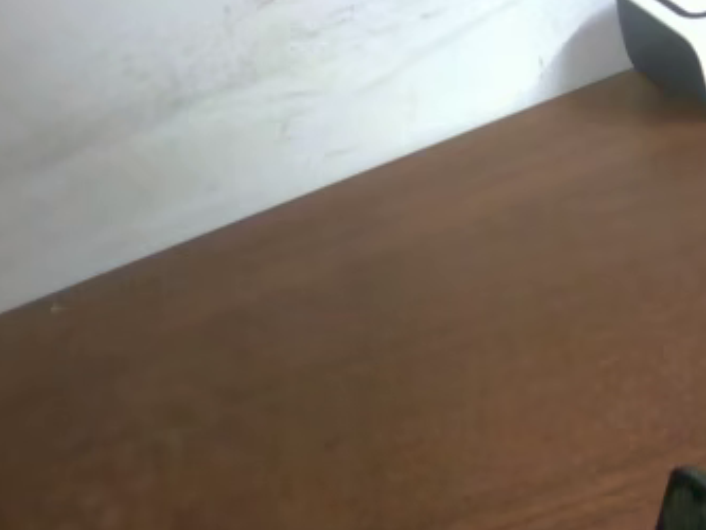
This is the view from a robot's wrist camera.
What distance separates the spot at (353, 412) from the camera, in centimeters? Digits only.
37.0

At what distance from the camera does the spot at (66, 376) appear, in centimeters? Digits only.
52.8

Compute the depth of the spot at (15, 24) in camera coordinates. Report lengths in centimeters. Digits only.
56.6

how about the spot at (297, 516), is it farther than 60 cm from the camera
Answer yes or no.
no

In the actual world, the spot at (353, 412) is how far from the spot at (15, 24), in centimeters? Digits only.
44.5

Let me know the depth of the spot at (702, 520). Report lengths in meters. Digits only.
0.087

